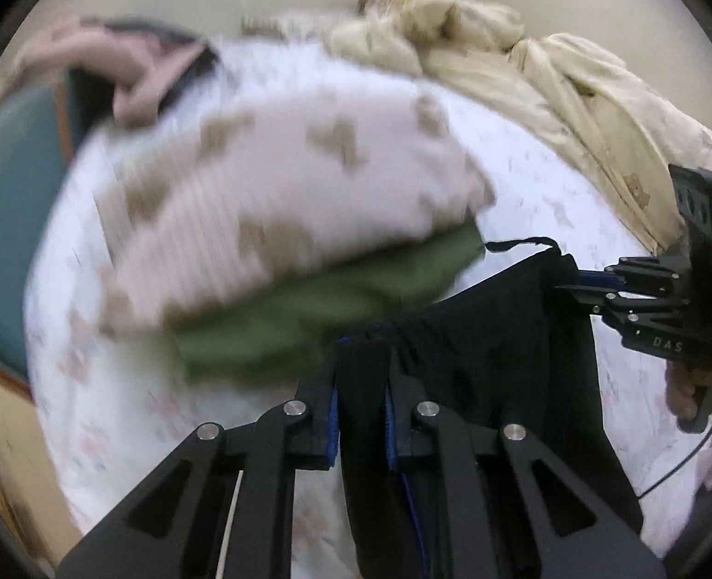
Estimate the camera's range to the point at x=349, y=442. No need to be exact. Reply in plain English.
=> Its depth is about 4 inches.
Estimate the camera's range to the point at x=144, y=420. No need to be exact. Reply in plain English.
=> Its depth is about 6 inches.
Estimate the camera's range to the point at x=388, y=266. No need to be exact. Reply in plain English.
=> Its depth is about 7 inches.
Estimate the camera's range to the point at x=188, y=427. No need to be exact. Reply in plain English.
=> Its depth is about 6 inches.
